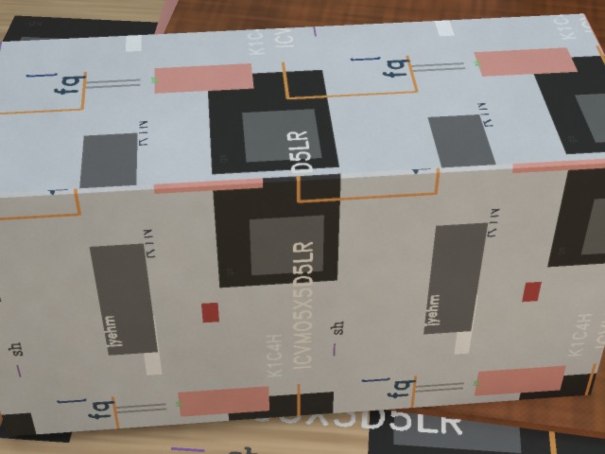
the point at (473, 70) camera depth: 297 millimeters
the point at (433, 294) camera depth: 297 millimeters
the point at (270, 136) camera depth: 276 millimeters
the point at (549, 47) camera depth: 304 millimeters
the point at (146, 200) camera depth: 265 millimeters
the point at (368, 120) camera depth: 281 millimeters
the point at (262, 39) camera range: 307 millimeters
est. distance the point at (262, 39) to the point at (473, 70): 58 millimeters
